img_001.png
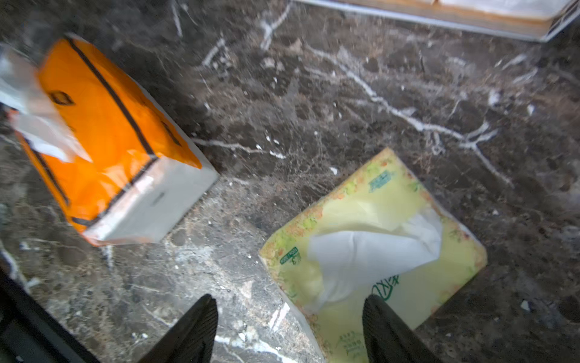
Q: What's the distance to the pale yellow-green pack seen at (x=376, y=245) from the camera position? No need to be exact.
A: 123 mm
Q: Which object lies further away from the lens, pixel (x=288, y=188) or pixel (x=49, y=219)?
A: pixel (x=49, y=219)
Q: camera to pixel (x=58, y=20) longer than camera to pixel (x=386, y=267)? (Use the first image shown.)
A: yes
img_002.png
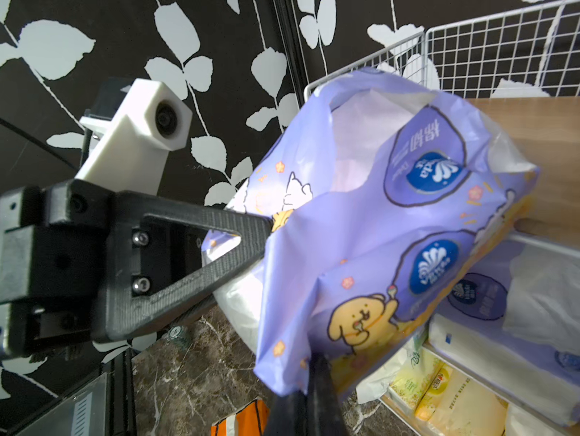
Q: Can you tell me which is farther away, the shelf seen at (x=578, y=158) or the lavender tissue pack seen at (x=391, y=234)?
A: the shelf
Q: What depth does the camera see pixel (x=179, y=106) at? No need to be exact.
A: 171 mm
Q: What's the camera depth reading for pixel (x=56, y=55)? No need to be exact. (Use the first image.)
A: 163 mm
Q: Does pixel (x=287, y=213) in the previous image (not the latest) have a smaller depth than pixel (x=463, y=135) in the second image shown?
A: no
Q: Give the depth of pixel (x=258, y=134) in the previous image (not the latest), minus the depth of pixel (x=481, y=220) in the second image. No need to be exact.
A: 123 mm
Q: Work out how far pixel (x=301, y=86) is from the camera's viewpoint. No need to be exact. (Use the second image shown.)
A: 688 mm
